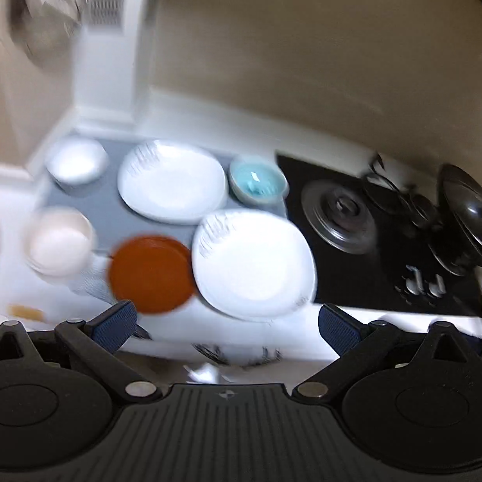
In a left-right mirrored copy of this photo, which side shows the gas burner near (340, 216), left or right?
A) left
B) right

A)

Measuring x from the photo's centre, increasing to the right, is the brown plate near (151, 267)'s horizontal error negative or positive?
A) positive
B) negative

B)

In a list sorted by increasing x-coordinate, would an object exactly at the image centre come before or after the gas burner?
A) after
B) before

B)

